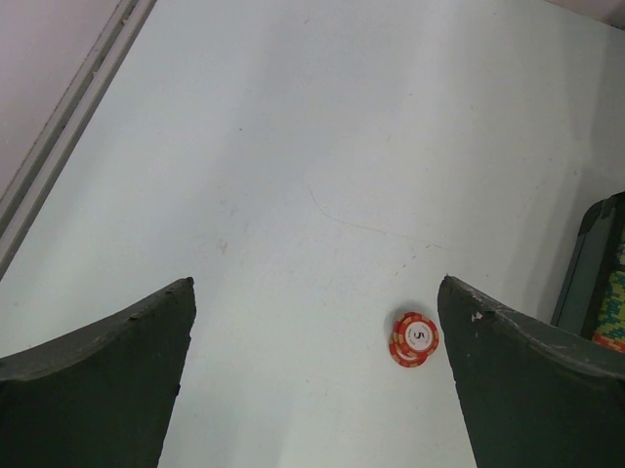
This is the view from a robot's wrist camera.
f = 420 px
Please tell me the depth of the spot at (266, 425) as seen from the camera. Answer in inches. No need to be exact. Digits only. 14
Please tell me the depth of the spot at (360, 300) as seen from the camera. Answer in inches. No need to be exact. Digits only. 16
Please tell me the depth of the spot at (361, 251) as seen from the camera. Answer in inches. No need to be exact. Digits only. 17
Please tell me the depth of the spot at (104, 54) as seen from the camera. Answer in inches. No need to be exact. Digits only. 19
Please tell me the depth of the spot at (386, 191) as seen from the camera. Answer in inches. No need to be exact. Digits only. 17
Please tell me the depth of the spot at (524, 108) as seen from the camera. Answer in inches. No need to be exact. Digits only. 20
